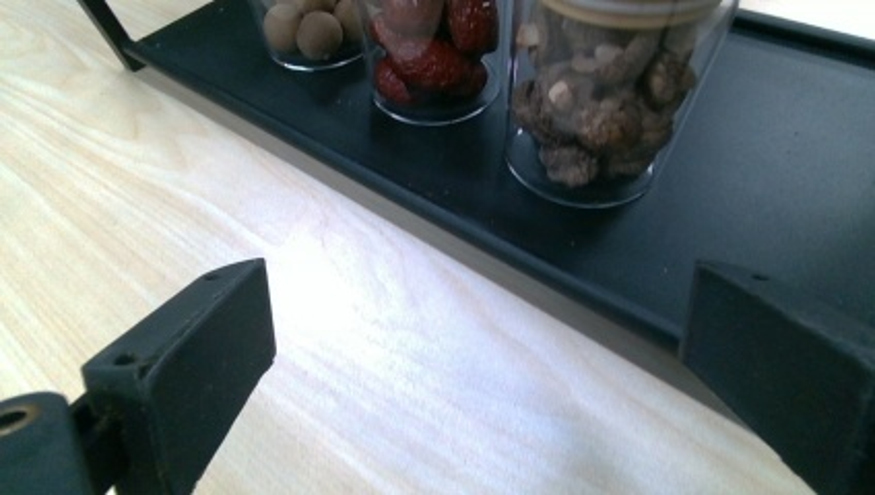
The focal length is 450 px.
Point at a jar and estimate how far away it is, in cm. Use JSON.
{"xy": [611, 56], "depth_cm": 12.7}
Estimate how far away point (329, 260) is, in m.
0.175
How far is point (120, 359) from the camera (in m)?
0.061
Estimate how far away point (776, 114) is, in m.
0.195
